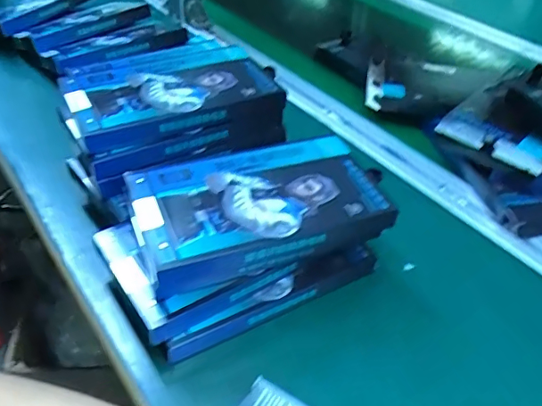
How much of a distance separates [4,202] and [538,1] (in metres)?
1.39

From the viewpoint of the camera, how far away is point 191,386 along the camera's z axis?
1.074 feet

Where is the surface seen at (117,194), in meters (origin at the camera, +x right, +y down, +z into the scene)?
(-0.114, -0.007, 0.370)

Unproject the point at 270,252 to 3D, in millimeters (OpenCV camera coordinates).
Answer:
(0, 31, 308)

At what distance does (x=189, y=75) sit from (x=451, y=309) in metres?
0.27

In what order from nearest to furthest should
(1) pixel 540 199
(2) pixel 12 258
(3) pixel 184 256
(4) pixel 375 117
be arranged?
1. (3) pixel 184 256
2. (1) pixel 540 199
3. (4) pixel 375 117
4. (2) pixel 12 258

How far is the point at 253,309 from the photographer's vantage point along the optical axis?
12.87 inches

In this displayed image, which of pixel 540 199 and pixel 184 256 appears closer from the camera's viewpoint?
pixel 184 256

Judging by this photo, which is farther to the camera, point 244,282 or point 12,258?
point 12,258

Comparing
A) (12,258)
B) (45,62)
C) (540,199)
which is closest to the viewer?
(540,199)

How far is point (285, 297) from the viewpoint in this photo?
0.34 m

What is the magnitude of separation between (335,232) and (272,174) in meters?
0.06

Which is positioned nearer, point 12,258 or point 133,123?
point 133,123

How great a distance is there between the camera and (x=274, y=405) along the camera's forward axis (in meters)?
0.27

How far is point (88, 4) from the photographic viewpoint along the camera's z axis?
0.65 meters

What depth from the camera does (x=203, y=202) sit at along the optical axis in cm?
32.2

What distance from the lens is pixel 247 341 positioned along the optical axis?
33.4 centimetres

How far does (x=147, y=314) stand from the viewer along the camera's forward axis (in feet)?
0.99

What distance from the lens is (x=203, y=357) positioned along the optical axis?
12.79 inches

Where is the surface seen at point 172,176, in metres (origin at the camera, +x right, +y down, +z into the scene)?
(-0.067, -0.018, 0.341)

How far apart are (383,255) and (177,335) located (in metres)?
0.16

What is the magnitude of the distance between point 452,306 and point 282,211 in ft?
0.48

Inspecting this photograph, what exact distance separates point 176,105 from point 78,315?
1.953ft
